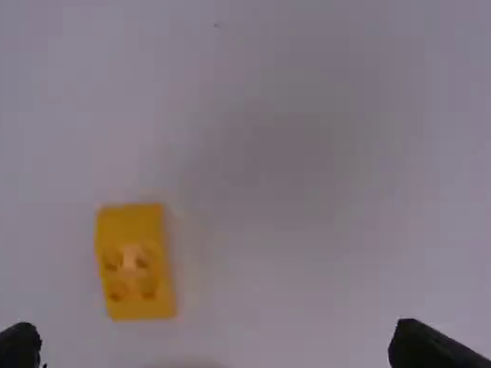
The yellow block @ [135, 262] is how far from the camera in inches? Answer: roughly 6.9 inches
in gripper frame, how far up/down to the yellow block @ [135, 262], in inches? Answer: 1.1 inches down
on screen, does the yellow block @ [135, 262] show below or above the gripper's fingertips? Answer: above
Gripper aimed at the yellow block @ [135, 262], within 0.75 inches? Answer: no
